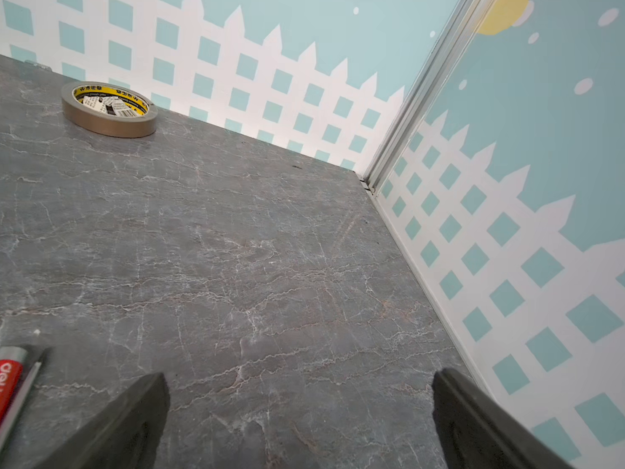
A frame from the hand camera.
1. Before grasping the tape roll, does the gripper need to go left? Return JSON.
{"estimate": true}
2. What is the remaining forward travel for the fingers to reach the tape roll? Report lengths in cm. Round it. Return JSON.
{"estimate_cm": 29}
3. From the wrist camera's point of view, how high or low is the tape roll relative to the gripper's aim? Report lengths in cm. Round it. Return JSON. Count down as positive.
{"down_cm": -6}
